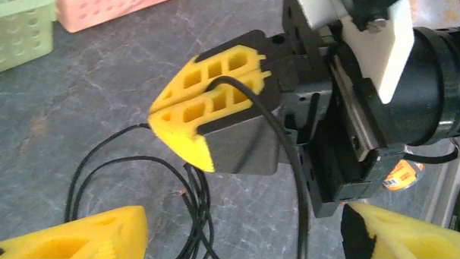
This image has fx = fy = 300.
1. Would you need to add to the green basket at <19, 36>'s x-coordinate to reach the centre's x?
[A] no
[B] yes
[B] yes
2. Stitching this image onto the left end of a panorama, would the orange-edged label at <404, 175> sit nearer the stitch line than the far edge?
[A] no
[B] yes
[B] yes
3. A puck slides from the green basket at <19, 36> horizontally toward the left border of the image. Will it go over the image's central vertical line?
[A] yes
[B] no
[B] no
